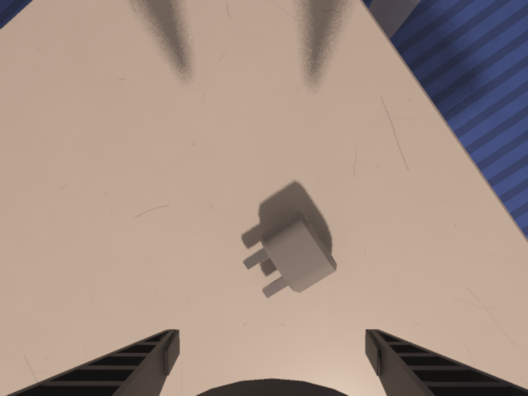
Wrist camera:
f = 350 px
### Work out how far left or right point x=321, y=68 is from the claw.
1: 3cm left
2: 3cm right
2

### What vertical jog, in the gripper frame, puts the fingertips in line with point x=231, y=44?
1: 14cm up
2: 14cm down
1

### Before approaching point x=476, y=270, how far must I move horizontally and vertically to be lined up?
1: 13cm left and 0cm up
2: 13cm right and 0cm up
2

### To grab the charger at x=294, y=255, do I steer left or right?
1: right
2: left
1

